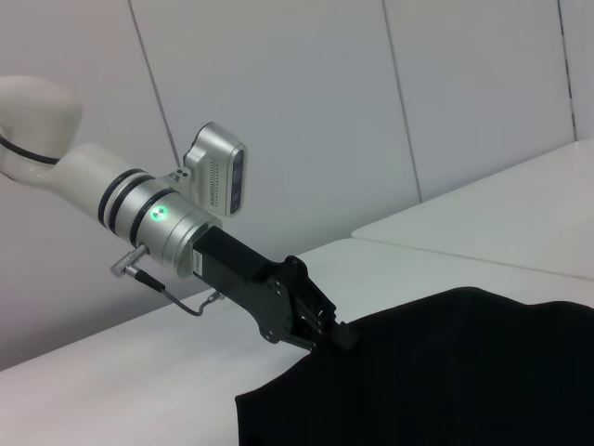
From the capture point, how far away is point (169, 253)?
0.456m

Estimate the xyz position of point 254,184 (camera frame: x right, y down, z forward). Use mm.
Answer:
(-74, -61, 860)

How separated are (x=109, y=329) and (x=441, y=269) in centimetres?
42.6

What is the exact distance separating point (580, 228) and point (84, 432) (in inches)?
22.18

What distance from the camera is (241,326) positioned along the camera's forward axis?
0.623 m

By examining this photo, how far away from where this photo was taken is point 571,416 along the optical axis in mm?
339

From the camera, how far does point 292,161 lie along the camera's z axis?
2.888 feet

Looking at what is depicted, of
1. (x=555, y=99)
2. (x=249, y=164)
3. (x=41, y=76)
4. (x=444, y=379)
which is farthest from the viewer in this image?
(x=555, y=99)

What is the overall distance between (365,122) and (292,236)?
22.3 cm

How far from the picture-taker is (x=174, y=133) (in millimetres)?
800

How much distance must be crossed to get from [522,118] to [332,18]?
1.419 ft

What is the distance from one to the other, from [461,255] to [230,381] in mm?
321

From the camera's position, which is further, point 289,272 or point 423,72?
point 423,72

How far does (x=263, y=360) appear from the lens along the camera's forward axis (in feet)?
1.721

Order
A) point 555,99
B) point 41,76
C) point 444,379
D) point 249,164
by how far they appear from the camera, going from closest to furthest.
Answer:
1. point 444,379
2. point 41,76
3. point 249,164
4. point 555,99

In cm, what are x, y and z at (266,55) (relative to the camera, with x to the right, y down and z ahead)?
(-5.3, -25.1, 83.7)

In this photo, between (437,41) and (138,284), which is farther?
(437,41)

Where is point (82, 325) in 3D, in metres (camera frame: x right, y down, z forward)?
(-0.305, 0.140, 0.784)

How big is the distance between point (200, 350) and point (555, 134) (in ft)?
2.796

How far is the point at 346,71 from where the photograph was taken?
896 millimetres

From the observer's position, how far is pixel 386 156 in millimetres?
952

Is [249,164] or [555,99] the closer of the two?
[249,164]

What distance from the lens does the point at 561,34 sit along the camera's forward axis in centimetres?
107.2
